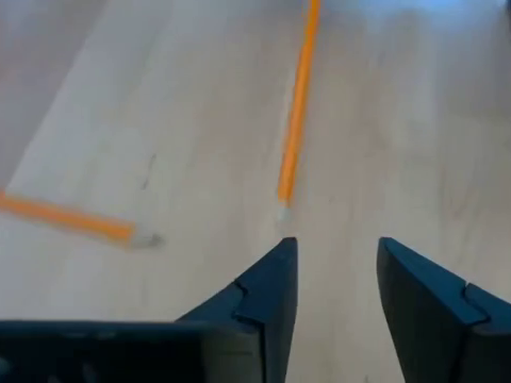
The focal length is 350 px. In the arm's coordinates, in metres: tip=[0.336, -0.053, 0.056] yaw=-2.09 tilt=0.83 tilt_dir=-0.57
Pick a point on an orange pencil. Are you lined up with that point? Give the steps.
Orange pencil: pixel (298, 107)
Going straight down, the gripper lands at: (311, 297)
Gap right in the picture ≈ -0.007 m
Gap up in the picture ≈ 0.116 m
Picture right, in the arm's axes = (cos(yaw), sin(yaw)) = (cos(-2.09), sin(-2.09)) = (-0.496, -0.868)
Picture up, in the arm's axes = (-sin(yaw), cos(yaw)) = (0.868, -0.496)
Move = gap right × picture right + gap up × picture up = -0.007 × (-0.496, -0.868) + 0.116 × (0.868, -0.496) = (0.104, -0.051) m
Target = tip + move = (0.336, -0.053) + (0.104, -0.051) = (0.440, -0.104) m
Length of the move = √(0.104² + (-0.051)²) = 0.116 m
Lined up (within 0.02 m)? 0.116 ≥ 0.02, so no
